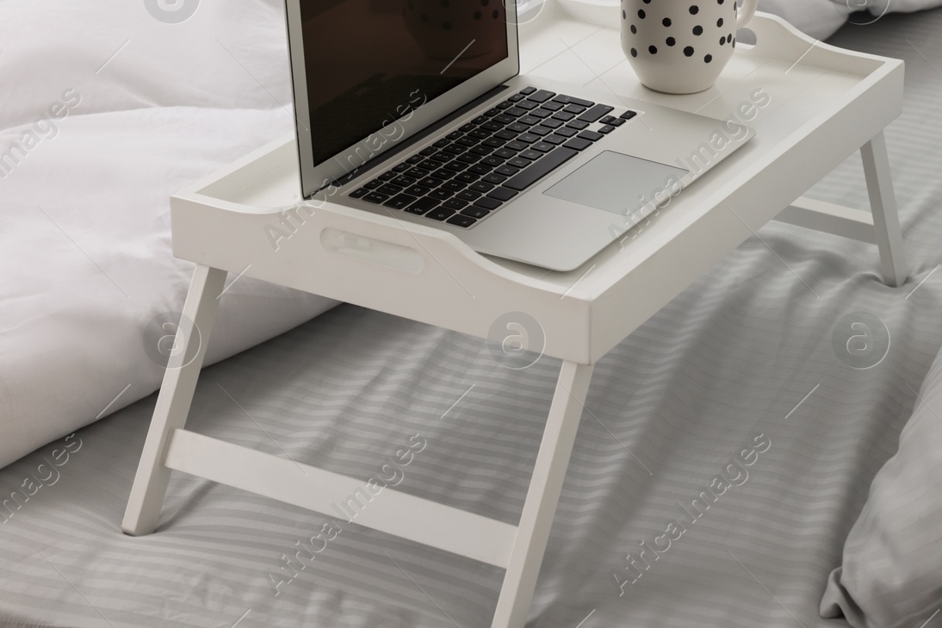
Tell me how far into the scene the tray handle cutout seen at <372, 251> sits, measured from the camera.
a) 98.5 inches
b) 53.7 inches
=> b
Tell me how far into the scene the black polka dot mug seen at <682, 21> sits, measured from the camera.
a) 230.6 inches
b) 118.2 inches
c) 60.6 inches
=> c
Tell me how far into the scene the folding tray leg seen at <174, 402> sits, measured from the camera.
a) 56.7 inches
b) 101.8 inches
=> a
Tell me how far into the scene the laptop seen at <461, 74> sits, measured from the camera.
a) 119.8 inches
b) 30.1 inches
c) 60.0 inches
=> c
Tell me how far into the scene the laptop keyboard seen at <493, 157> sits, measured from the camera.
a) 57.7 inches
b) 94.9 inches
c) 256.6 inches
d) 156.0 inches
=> a
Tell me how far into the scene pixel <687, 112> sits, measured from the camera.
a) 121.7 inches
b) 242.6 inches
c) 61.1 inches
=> c
